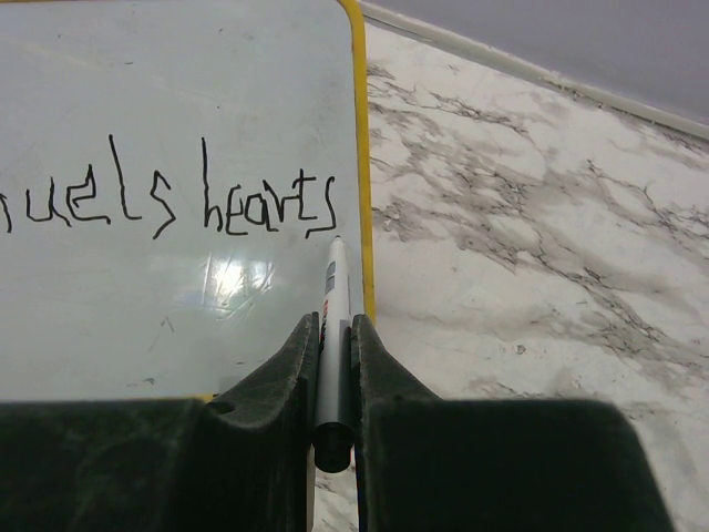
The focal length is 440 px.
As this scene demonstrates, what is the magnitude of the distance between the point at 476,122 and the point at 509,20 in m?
0.14

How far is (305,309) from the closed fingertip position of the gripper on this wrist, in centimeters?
9.3

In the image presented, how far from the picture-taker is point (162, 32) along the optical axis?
0.18 m

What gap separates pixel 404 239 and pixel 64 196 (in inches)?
8.87

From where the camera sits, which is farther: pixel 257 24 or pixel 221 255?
pixel 221 255

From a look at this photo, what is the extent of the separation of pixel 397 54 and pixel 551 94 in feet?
0.54

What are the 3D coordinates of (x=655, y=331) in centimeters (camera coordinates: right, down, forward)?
(21.6, 4.6, 31.1)

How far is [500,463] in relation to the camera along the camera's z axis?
0.03 meters

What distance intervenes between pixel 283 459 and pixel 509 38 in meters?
0.52

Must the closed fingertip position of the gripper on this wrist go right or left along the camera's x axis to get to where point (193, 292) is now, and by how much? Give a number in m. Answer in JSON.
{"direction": "left", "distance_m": 0.080}

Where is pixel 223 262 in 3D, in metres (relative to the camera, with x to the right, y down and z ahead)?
(-0.069, -0.004, 0.222)

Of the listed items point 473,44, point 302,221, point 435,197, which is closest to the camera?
point 302,221

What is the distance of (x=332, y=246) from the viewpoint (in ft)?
0.69

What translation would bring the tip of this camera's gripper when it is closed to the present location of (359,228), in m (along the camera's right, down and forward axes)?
(0.007, -0.040, 0.075)

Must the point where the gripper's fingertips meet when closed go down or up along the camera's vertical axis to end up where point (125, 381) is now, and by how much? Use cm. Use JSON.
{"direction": "down", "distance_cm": 4.4}

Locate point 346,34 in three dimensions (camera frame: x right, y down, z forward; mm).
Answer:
(-5, -102, 188)

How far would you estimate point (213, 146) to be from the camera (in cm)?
20.0

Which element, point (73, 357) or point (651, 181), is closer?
point (73, 357)

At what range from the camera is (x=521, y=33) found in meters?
0.46

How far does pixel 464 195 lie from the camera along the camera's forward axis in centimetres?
36.8

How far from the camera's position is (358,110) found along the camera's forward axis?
0.20 m

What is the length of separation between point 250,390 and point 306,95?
0.497ft

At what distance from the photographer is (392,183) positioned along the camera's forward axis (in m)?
0.37

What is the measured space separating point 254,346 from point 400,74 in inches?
13.10

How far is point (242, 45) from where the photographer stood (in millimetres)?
185

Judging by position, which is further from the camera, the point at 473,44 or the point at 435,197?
the point at 473,44

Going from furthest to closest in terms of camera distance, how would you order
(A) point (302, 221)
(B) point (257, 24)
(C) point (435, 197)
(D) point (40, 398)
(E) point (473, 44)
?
(E) point (473, 44)
(C) point (435, 197)
(D) point (40, 398)
(A) point (302, 221)
(B) point (257, 24)
